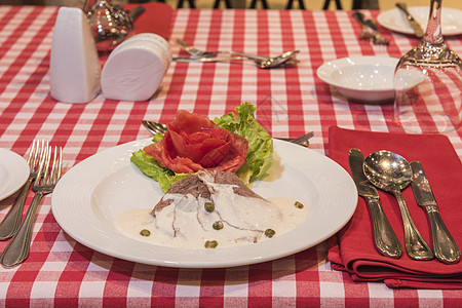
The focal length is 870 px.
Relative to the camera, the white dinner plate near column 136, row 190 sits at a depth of 901mm.
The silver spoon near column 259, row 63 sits 1311mm from the camera.
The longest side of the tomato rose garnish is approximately 106mm.
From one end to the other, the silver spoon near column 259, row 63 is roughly 185mm.
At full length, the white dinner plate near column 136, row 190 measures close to 299mm.
